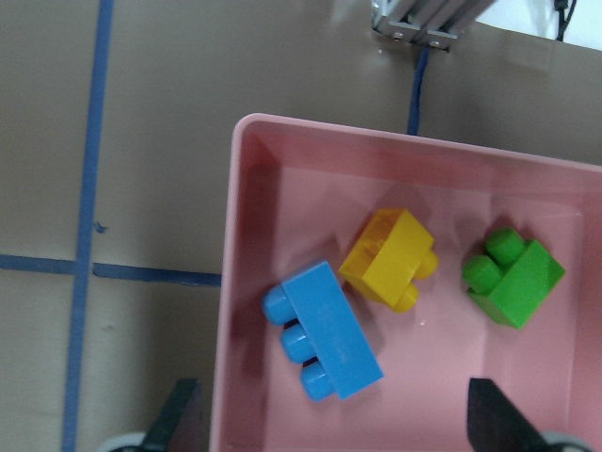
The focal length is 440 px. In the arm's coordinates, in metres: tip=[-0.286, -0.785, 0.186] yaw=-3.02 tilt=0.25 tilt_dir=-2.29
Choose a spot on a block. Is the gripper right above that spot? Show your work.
Block: at (323, 338)
Spot straight below the gripper: (283, 318)
Offset right in the picture ≈ 0.028 m
Offset up in the picture ≈ -0.015 m
Picture right, in the arm's axes = (cos(yaw), sin(yaw)) = (cos(-3.02), sin(-3.02)) = (-0.993, -0.121)
Picture up, in the arm's axes = (-sin(yaw), cos(yaw)) = (0.121, -0.993)
Move = offset right × picture right + offset up × picture up = 0.028 × (-0.993, -0.121) + (-0.015) × (0.121, -0.993) = (-0.030, 0.012) m
New position = tip + move = (-0.286, -0.785) + (-0.030, 0.012) = (-0.316, -0.773) m
Length of the move = √((-0.030)² + 0.012²) = 0.032 m
Lined up (within 0.02 m)? 0.032 ≥ 0.02, so no
